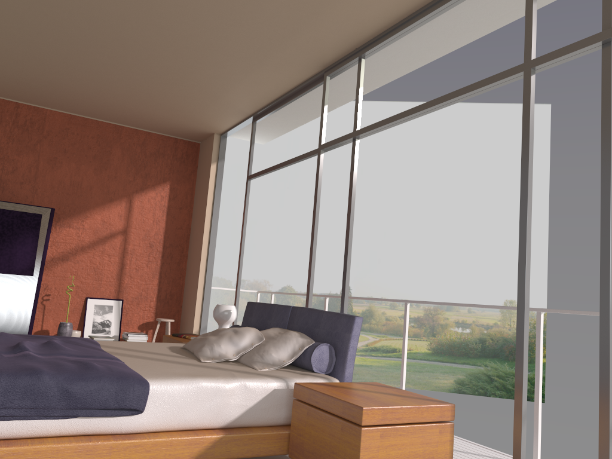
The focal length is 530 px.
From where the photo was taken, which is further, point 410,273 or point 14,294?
point 410,273

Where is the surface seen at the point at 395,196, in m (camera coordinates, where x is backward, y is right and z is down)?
(-23.72, 4.00, -1.46)

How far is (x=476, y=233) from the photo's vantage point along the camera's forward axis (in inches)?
902

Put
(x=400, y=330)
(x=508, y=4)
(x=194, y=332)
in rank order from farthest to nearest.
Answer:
1. (x=400, y=330)
2. (x=194, y=332)
3. (x=508, y=4)

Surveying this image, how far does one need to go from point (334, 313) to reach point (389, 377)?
20.2 metres

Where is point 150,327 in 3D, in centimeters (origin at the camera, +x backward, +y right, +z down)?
(-717, -210, 133)

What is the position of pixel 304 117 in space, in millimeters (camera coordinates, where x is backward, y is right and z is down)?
(-6313, -18, -1335)

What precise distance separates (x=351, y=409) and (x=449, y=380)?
21.4 metres

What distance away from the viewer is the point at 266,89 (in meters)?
5.55

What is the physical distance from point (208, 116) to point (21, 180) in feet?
7.97

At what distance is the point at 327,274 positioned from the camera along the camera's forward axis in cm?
2371

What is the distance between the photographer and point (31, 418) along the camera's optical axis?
231cm

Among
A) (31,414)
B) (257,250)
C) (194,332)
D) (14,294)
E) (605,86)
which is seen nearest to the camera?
(31,414)

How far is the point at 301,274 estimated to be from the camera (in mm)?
23899

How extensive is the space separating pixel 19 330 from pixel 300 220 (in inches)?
732

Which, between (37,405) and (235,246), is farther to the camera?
(235,246)

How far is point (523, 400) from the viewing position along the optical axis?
8.83ft

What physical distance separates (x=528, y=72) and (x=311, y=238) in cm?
236

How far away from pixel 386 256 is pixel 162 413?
21.2 metres

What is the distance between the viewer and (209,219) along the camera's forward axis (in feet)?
23.3

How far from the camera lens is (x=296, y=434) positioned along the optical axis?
9.10 ft

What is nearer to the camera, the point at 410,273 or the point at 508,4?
the point at 508,4

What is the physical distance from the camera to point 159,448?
8.26ft
